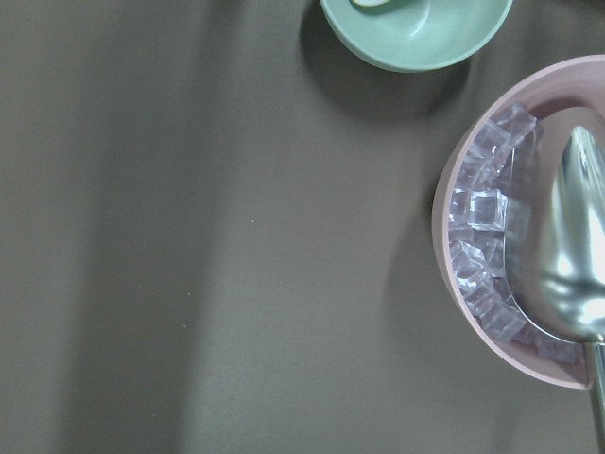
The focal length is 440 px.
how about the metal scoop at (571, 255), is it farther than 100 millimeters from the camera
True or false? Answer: true
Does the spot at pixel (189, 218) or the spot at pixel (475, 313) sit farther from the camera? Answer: the spot at pixel (189, 218)
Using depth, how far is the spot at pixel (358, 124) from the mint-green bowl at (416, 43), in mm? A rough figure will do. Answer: 74 millimeters
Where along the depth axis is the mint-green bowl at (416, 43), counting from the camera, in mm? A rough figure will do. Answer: 334 millimeters
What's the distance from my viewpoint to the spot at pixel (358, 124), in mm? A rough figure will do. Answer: 343 millimeters
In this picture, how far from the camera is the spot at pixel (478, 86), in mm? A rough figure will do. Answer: 346 millimeters
